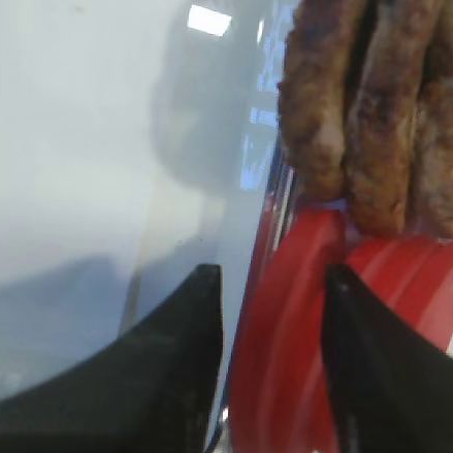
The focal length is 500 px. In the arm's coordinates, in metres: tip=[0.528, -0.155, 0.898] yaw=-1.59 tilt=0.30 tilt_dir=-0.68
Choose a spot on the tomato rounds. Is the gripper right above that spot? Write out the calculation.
Tomato rounds: at (289, 359)
Going straight down, the gripper lands at: (272, 299)
Gap right in the image ≈ 0.003 m
Gap up in the image ≈ -0.014 m
Image right, in the arm's axes = (cos(yaw), sin(yaw)) = (cos(-1.59), sin(-1.59)) = (-0.019, -1.000)
Image up, in the arm's axes = (-sin(yaw), cos(yaw)) = (1.000, -0.019)
Move = gap right × image right + gap up × image up = 0.003 × (-0.019, -1.000) + (-0.014) × (1.000, -0.019) = (-0.014, -0.003) m
Target = tip + move = (0.528, -0.155) + (-0.014, -0.003) = (0.514, -0.158) m
Distance to move = √((-0.014)² + (-0.003)²) = 0.014 m
Lined up (within 0.02 m)? 0.014 < 0.02, so yes
